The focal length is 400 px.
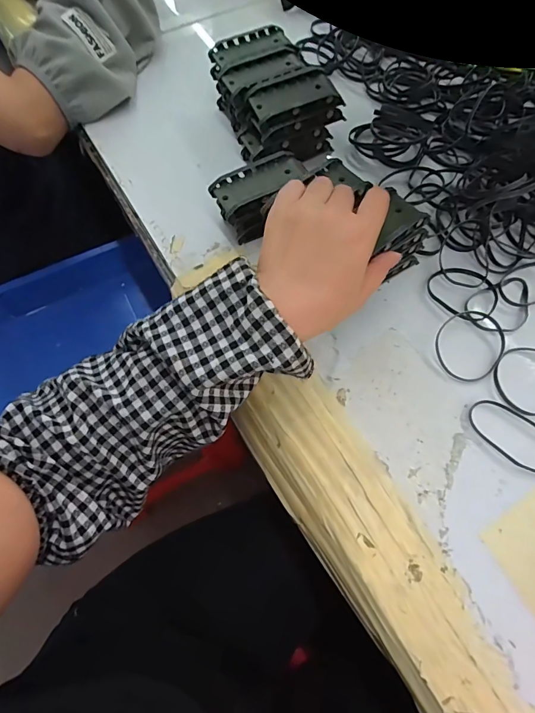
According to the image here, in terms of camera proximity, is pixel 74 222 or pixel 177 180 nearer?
pixel 177 180

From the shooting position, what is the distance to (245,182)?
37.3 cm

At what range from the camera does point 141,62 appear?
521 millimetres

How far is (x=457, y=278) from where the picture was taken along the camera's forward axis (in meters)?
0.377

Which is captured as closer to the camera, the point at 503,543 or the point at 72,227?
the point at 503,543

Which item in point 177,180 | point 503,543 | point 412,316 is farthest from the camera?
point 177,180

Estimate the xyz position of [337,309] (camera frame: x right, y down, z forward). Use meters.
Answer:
(0.047, -0.031, 0.264)

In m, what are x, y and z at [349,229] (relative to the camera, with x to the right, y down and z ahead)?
(0.053, -0.082, 0.257)

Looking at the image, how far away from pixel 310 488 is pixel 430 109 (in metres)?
0.462

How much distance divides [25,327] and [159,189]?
0.442 meters

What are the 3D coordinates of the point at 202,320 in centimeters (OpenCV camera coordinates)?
(-4.1, -2.2, 24.7)

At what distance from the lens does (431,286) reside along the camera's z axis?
0.374 m

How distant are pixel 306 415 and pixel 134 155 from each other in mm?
364

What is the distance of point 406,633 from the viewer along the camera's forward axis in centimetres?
26.0

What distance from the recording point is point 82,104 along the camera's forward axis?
456mm

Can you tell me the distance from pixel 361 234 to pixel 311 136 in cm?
22.7

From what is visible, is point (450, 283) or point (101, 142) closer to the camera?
point (450, 283)

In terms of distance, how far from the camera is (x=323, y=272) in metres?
0.258

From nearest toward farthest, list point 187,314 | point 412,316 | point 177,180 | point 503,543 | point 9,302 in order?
point 187,314 → point 503,543 → point 412,316 → point 177,180 → point 9,302

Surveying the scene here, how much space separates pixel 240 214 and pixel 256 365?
190 millimetres

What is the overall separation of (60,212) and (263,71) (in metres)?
0.459

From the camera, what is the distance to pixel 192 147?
0.461 metres

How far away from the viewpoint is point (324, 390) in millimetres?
330
